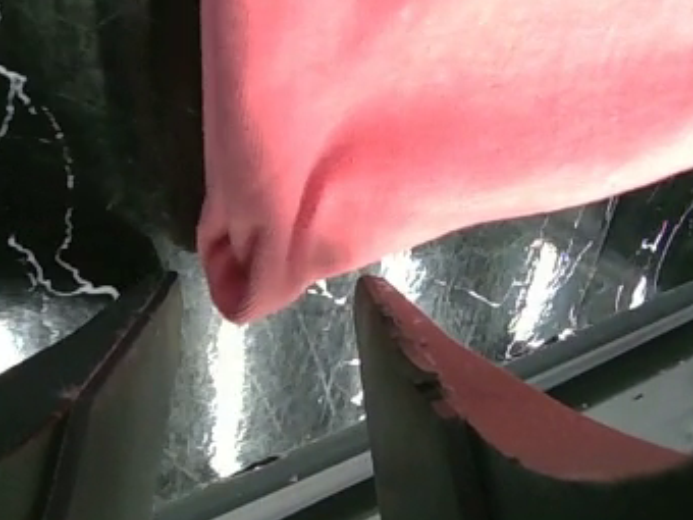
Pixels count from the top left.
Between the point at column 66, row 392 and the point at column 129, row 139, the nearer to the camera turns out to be the point at column 66, row 392.
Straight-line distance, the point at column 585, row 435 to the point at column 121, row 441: 5.7 cm.
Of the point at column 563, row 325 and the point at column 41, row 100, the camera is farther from the point at column 563, row 325.
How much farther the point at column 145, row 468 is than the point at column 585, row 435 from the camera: 4.3 cm.
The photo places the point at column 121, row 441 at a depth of 10.3 cm.
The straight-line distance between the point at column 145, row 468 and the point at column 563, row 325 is 16.6 cm.
